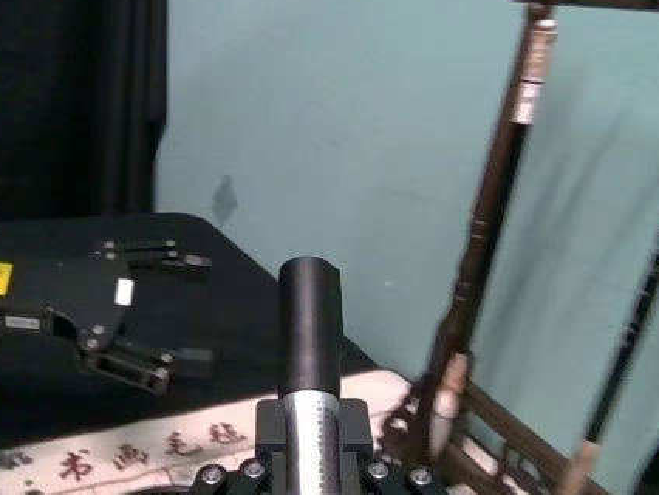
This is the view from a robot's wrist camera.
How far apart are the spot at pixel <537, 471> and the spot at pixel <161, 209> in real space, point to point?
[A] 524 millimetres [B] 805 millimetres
B
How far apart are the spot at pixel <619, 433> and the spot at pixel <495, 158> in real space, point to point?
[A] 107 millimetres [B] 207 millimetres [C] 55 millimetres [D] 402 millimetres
B
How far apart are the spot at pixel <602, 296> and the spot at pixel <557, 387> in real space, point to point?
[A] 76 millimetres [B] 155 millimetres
A
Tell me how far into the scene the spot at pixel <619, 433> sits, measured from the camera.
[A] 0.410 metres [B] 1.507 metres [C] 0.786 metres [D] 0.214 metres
A
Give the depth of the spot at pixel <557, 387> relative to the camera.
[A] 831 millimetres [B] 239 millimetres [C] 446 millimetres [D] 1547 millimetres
C
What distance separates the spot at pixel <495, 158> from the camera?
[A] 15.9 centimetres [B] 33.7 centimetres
B
